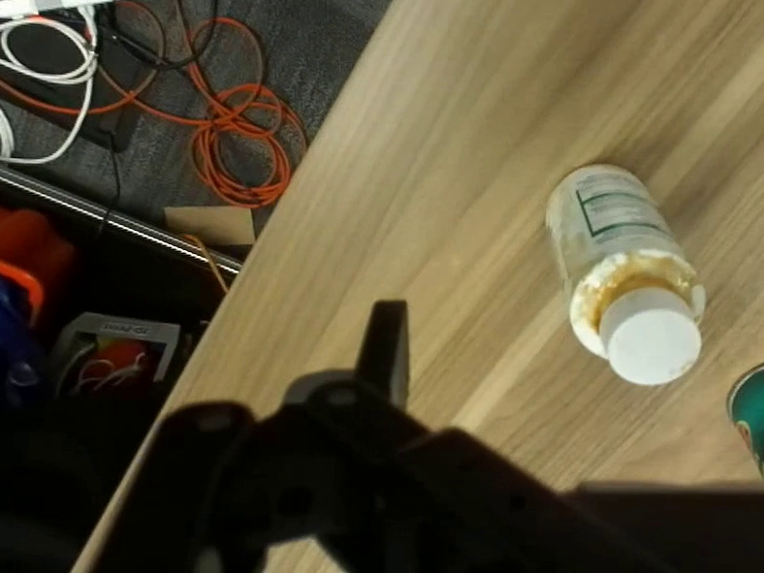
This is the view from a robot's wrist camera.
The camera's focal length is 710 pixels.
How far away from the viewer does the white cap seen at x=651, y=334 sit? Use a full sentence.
Seen from the camera, the white cap seen at x=651, y=334 lies at a depth of 19.8cm.
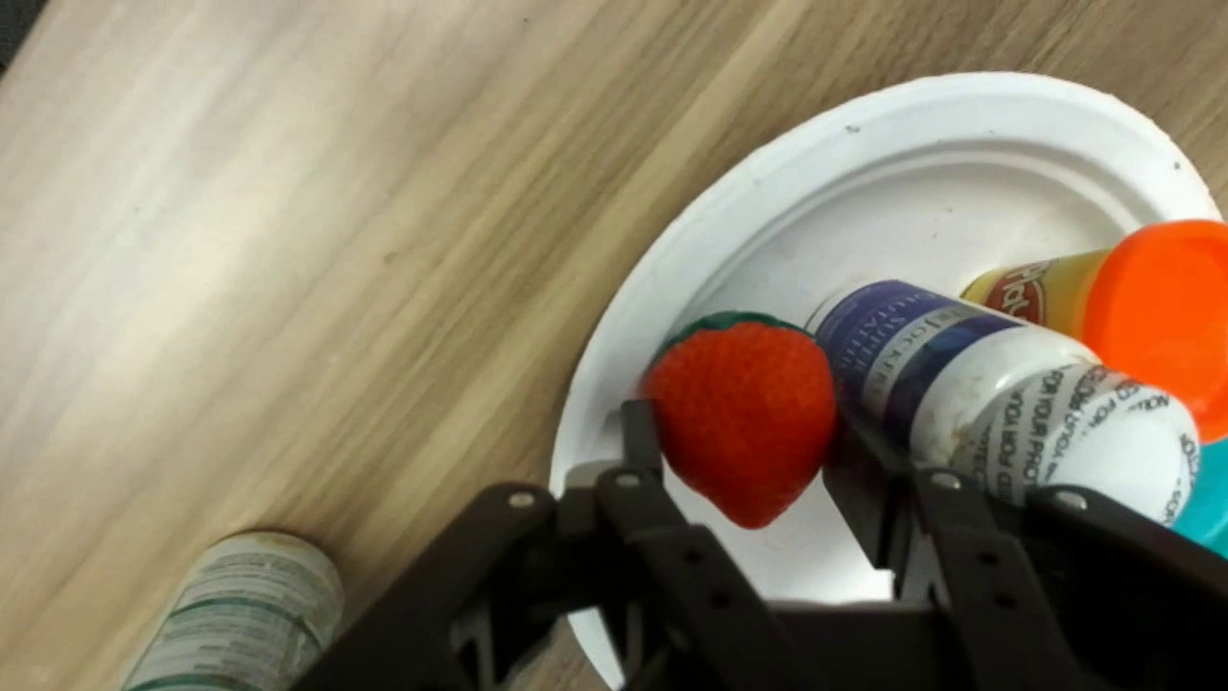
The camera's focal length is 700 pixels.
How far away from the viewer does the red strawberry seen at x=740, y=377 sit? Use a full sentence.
Seen from the camera, the red strawberry seen at x=740, y=377 lies at a depth of 15.2cm.
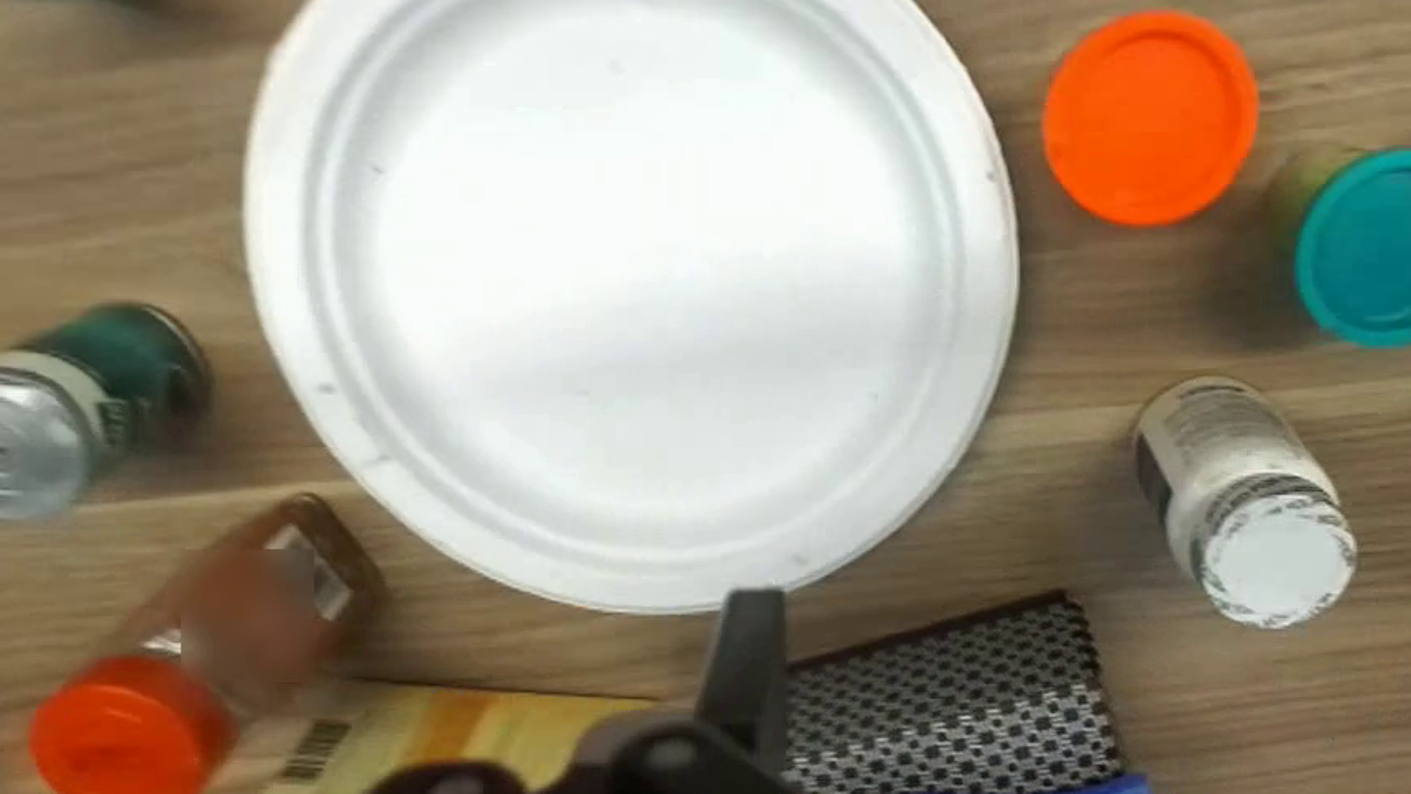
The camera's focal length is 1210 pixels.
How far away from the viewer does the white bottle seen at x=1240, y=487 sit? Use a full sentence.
Seen from the camera, the white bottle seen at x=1240, y=487 lies at a depth of 31.2cm.
